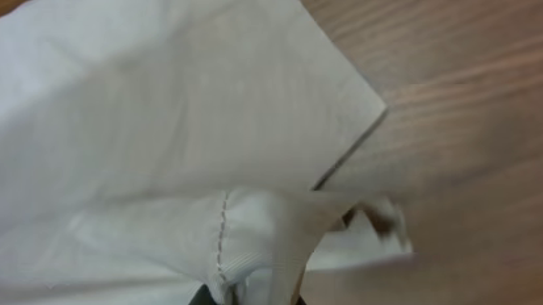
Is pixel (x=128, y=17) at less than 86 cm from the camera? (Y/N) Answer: Y
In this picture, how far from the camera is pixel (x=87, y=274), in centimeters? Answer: about 35.5 cm
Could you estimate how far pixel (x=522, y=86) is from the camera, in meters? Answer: about 0.307 m
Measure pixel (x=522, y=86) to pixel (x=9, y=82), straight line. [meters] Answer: about 0.440 m
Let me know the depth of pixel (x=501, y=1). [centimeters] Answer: about 31.3 cm
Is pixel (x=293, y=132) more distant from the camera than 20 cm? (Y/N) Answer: Y
